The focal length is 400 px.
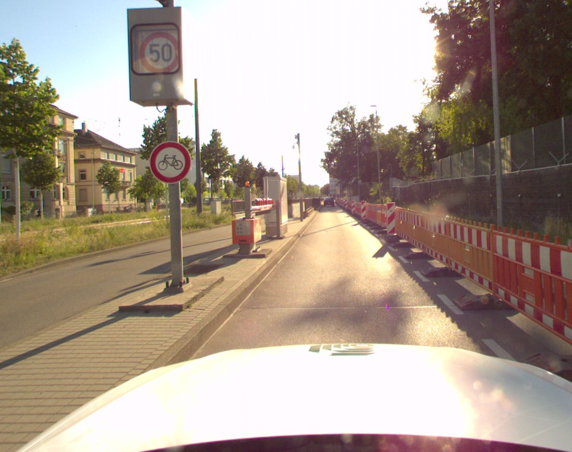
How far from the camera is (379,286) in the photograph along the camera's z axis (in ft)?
22.0

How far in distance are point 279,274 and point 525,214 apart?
373 inches

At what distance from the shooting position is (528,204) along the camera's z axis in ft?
40.5

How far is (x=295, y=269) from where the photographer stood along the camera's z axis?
28.8ft

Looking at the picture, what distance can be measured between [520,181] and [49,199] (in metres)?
63.2

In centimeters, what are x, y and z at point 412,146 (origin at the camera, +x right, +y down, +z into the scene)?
(2212, -1346, 6542)

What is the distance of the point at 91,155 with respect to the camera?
7705 centimetres

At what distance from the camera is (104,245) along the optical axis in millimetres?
13468

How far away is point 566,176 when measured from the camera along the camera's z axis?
10.1m

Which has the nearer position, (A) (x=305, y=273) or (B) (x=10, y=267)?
(A) (x=305, y=273)

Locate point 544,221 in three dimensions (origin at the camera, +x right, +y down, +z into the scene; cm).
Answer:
(795, -11, 1128)

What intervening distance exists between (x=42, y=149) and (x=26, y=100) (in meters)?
1.37

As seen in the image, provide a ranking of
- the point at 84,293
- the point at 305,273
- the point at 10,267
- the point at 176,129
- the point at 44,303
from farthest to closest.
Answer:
the point at 176,129 → the point at 10,267 → the point at 305,273 → the point at 84,293 → the point at 44,303

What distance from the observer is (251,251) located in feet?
32.1

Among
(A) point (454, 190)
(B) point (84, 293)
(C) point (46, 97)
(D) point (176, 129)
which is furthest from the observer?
(D) point (176, 129)

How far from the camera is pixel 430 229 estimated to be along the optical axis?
29.0 feet

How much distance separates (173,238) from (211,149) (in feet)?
50.2

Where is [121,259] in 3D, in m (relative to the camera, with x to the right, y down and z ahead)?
(-4.23, 0.82, 11.30)

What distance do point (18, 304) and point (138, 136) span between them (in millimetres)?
15304

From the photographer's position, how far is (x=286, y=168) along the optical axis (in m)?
77.1

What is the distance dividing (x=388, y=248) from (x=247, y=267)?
16.8 ft

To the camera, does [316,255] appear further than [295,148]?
No

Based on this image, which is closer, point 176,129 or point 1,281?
point 1,281
